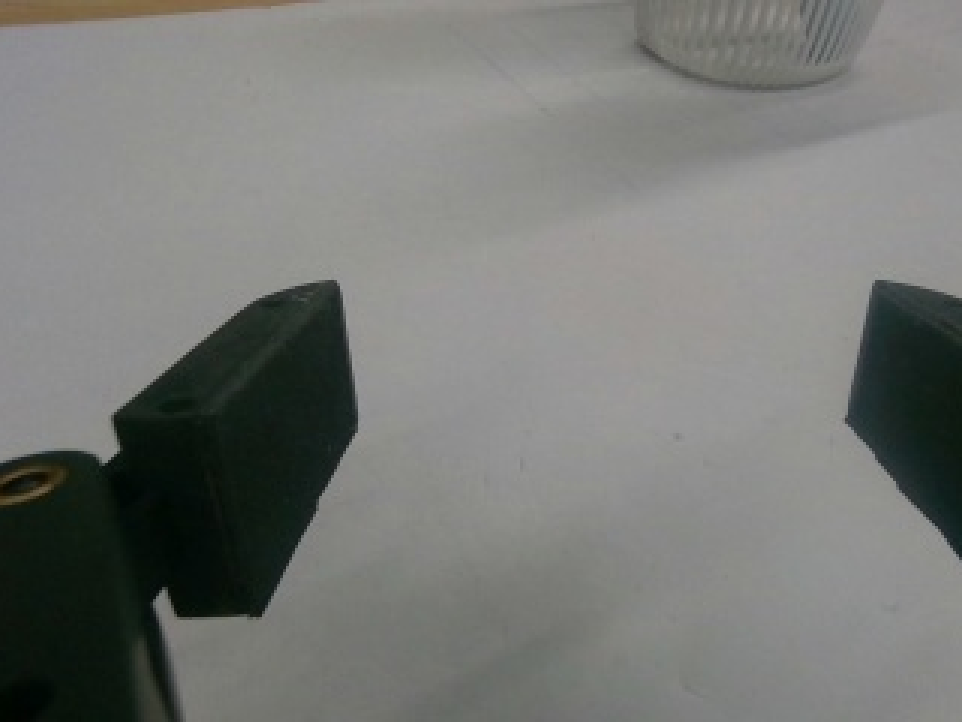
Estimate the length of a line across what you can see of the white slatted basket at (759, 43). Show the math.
Real size ≈ 11.1 cm
Opposite edges: (641, 43), (861, 43)
Apparent size = 861 − 641 = 220 px
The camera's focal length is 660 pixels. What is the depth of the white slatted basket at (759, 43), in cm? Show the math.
Depth = focal length × real size ÷ apparent size = 660 × 11.1 ÷ 220 = 33.3 cm
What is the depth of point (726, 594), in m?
0.144
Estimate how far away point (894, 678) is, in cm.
13.5
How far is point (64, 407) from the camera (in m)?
0.157
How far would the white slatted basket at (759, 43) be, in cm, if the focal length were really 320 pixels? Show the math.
Depth = focal length × real size ÷ apparent size = 320 × 11.1 ÷ 220 = 16.1 cm
